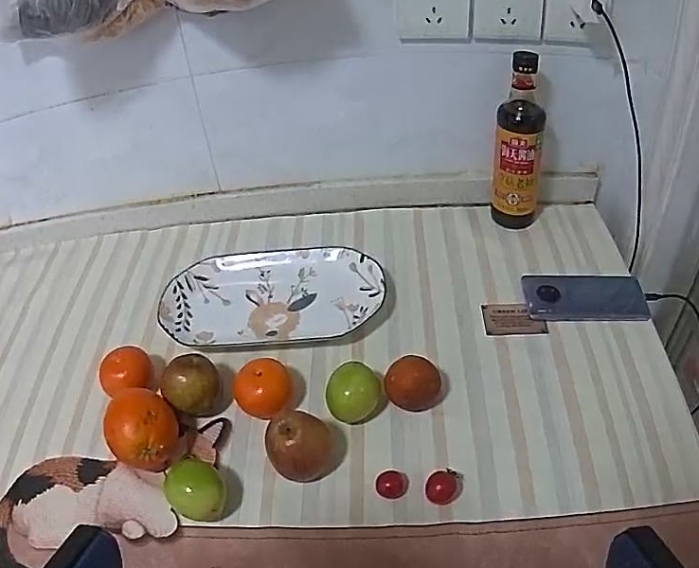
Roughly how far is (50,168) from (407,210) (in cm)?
53.6

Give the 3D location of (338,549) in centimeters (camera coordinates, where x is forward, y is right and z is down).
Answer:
(47.8, -1.1, 23.3)

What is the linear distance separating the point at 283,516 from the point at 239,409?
0.448ft

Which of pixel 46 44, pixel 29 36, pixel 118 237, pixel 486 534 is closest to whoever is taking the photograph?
pixel 486 534

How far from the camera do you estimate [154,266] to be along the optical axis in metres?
0.793

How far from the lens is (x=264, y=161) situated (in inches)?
31.51

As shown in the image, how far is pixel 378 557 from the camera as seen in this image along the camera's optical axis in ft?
1.539

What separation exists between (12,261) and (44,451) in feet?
1.352

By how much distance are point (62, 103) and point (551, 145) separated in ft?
2.227

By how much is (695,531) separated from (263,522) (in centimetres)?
41.9

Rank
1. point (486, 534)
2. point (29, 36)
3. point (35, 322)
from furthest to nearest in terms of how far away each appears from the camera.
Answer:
1. point (35, 322)
2. point (29, 36)
3. point (486, 534)

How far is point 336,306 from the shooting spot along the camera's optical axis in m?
0.691

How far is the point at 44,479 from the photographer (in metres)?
0.551

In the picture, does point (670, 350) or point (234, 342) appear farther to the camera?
point (670, 350)

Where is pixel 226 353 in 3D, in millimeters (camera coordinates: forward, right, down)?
(659, -141, 78)

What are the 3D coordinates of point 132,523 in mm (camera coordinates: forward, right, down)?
(509, -215, 228)

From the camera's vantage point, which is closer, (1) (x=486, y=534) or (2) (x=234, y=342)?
(1) (x=486, y=534)

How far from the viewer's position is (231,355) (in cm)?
65.6

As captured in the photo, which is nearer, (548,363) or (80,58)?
(548,363)

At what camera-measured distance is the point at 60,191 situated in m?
0.819

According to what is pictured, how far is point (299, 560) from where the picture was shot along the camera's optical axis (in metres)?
0.472

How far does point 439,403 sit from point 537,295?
0.197 meters

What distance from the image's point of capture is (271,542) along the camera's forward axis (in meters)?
0.487
